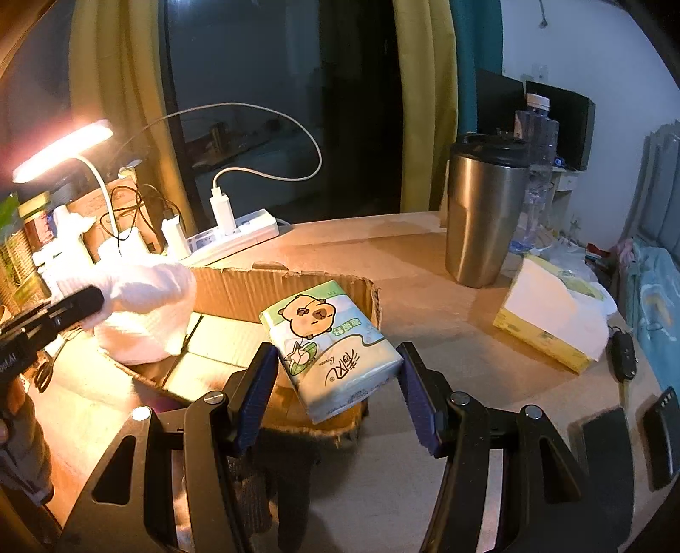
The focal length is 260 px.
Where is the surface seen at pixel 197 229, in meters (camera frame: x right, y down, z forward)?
(-0.319, -0.114, 0.540)

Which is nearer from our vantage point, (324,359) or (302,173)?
(324,359)

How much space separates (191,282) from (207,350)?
0.109 metres

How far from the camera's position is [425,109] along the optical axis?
24.95 inches

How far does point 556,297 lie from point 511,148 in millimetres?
145

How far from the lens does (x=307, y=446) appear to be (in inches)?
6.49

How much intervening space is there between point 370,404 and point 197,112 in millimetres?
755

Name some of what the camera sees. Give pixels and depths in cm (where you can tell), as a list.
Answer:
- water bottle [536,141]
- tissue pack [327,345]: 11.2 cm
- yellow tissue box [553,323]: 17.1 cm
- power strip [230,238]: 38.0 cm
- steel tumbler [485,213]: 22.1 cm

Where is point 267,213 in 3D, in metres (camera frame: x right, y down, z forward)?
(-0.118, -0.112, 0.431)

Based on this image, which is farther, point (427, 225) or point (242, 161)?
point (242, 161)

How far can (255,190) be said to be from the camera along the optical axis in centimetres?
75.4

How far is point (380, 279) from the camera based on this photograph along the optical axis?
1.028 ft

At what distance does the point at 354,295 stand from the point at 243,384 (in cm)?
14.4

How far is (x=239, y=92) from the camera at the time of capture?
0.569 meters

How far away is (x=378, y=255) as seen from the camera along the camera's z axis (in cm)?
35.3

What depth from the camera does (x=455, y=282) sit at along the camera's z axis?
294mm

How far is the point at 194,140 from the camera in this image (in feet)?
1.847

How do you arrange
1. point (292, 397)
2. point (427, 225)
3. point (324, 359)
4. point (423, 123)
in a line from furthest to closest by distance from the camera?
point (423, 123) → point (427, 225) → point (292, 397) → point (324, 359)
